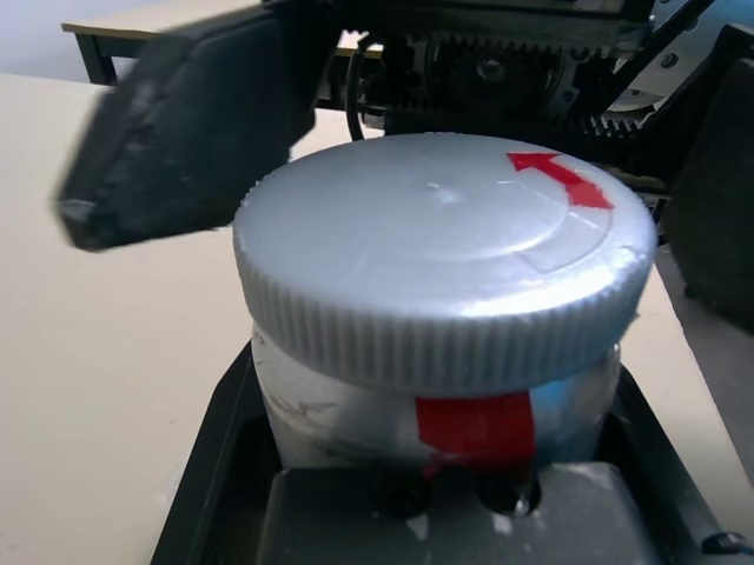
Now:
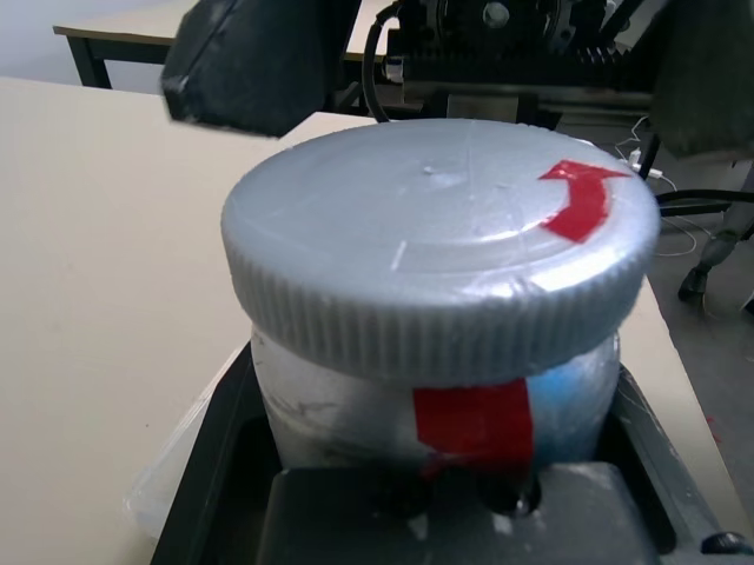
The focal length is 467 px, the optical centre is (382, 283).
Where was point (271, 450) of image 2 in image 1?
on the gripper
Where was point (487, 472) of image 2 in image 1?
on the gripper
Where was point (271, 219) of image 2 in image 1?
moved
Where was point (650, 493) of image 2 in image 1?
on the gripper
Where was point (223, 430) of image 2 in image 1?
on the gripper
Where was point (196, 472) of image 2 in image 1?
on the gripper
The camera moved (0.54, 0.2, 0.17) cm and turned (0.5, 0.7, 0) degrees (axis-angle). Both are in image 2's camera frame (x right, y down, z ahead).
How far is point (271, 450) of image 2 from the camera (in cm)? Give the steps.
In image 1: it moves with the camera, so can't triangulate
Depth: about 8.5 cm
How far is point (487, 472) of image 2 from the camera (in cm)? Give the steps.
In image 1: it moves with the camera, so can't triangulate
Depth: about 6.5 cm
